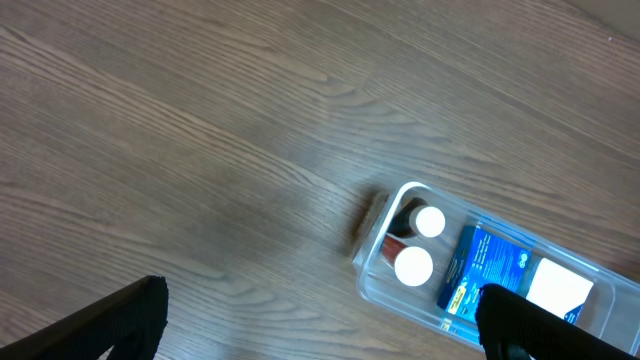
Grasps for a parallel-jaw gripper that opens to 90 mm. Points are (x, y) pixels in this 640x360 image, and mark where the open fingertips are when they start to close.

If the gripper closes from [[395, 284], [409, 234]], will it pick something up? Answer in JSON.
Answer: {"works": true}

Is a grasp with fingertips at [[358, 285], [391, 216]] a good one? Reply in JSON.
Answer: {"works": false, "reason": "slips"}

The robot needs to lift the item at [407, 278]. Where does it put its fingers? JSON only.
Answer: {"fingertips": [[386, 284], [416, 234]]}

